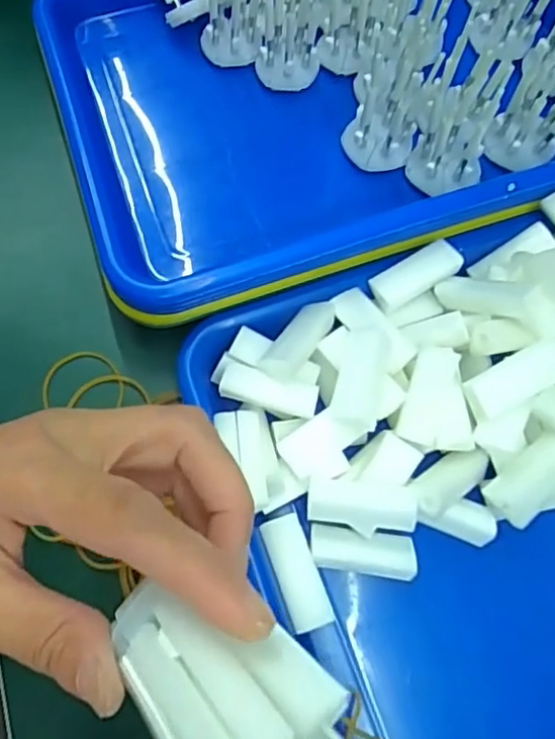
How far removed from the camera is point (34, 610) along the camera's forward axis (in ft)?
0.586

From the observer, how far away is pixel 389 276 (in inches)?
12.35

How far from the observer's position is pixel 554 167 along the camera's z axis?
0.318 metres

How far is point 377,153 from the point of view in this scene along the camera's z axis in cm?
33.1

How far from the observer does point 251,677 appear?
162mm

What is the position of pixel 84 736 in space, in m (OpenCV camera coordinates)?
(-0.084, 0.153, 0.278)

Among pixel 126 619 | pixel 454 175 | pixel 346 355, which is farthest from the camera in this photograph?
pixel 454 175

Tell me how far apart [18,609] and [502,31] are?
38.8cm

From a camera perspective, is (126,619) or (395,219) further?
(395,219)

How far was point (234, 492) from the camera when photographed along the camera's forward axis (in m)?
0.188

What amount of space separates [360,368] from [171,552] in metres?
0.153

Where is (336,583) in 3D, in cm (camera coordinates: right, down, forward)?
(2.4, 9.2, 29.4)

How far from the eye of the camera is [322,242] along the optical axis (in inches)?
11.59

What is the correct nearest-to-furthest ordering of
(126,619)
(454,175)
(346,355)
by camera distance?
(126,619), (346,355), (454,175)

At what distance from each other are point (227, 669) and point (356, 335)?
0.168 m

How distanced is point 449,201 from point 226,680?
0.784ft

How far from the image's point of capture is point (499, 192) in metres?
0.309

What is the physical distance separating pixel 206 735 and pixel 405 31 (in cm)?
35.8

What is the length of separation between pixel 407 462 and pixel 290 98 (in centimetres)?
22.2

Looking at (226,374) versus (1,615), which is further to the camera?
(226,374)

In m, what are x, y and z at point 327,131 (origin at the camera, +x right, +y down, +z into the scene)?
(0.030, -0.143, 0.345)

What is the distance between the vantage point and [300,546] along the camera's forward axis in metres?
0.289

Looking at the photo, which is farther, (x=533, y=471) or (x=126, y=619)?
(x=533, y=471)
